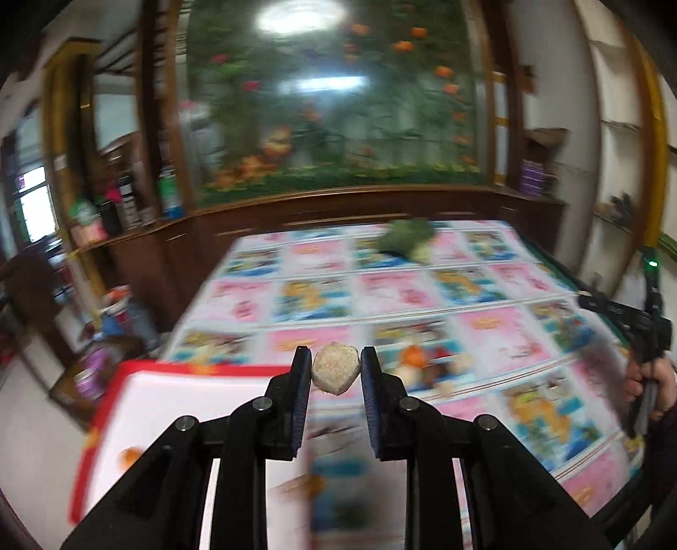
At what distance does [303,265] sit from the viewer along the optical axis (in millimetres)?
558

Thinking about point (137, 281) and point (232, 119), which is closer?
point (232, 119)

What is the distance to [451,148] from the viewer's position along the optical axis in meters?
1.269

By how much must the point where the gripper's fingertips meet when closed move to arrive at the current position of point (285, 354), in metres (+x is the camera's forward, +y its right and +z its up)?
(0.214, -0.068, -0.059)

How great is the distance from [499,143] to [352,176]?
3.307 feet

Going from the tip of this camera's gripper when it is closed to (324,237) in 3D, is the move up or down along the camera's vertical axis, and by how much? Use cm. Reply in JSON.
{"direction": "up", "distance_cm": 15.9}

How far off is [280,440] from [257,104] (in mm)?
1466

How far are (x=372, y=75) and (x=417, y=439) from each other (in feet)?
4.955

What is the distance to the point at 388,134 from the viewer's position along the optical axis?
4.051 feet

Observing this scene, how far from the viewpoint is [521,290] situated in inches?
16.41

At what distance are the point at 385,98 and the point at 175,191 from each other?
1260mm

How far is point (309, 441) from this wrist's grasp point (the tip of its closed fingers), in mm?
164

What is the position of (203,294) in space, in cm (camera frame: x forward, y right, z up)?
(47.0, -26.1, -1.6)

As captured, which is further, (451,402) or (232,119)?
(232,119)

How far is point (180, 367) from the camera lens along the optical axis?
28.2cm

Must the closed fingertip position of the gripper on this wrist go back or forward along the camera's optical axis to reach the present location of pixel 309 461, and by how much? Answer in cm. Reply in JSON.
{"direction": "forward", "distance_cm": 8.3}

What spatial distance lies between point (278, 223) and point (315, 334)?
1.094m

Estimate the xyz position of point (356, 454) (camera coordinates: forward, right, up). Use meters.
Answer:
(0.218, 0.021, -0.165)

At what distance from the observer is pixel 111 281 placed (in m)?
1.511

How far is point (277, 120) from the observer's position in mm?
1133

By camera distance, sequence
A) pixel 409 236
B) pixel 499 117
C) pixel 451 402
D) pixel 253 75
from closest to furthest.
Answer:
1. pixel 451 402
2. pixel 409 236
3. pixel 253 75
4. pixel 499 117

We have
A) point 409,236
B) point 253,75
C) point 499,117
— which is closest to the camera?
point 409,236

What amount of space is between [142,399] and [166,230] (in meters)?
1.286

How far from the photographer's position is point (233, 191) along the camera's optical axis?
1.306 m

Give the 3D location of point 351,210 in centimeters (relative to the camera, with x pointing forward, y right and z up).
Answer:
(133.7, 8.1, 39.7)

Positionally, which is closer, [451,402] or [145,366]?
[451,402]

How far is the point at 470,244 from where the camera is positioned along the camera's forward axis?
0.583 m
